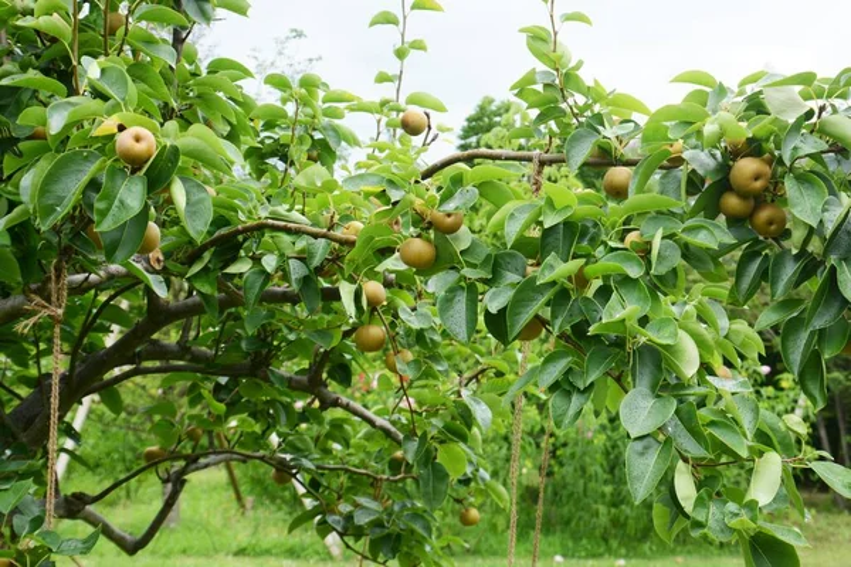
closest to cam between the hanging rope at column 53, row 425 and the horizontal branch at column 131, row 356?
hanging rope
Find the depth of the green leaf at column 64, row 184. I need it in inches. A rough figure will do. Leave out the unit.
84
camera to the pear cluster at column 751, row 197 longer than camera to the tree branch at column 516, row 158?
No.
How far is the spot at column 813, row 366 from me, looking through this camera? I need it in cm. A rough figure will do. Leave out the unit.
228
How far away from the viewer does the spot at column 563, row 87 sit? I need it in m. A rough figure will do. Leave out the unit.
2.55
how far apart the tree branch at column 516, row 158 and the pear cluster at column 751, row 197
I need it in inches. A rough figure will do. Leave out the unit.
21
